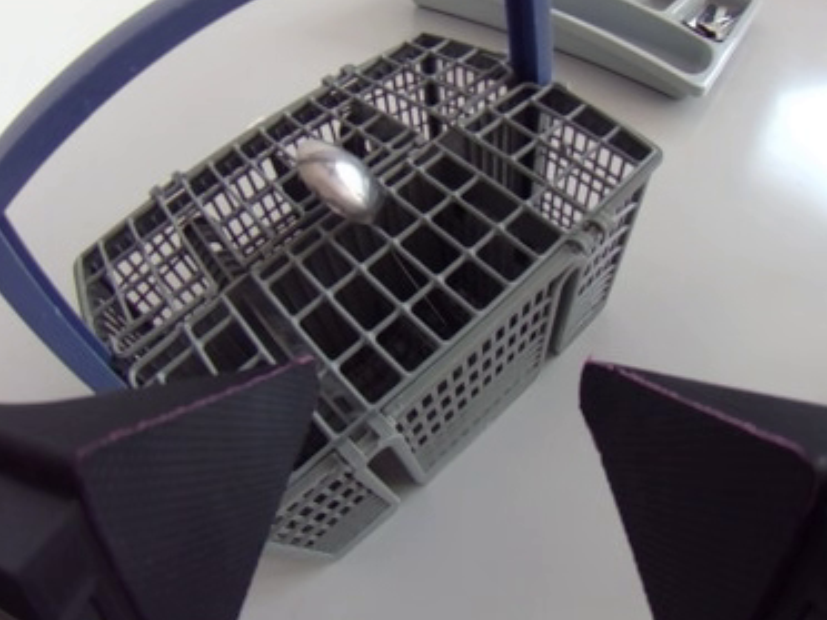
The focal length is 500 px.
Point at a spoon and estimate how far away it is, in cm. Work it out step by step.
Pixel: (334, 174)
Opposite edges: (301, 140), (376, 216)
Span in pixels = √((376 - 301)² + (216 - 140)²) = 107 px
True span ≈ 3.6 cm
Depth = focal length · true span / span in pixels = 500 · 3.6 / 107 = 16.8 cm
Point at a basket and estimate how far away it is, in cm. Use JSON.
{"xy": [405, 274], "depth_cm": 17.0}
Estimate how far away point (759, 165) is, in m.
0.349
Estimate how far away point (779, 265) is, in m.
0.291
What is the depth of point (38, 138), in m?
0.082
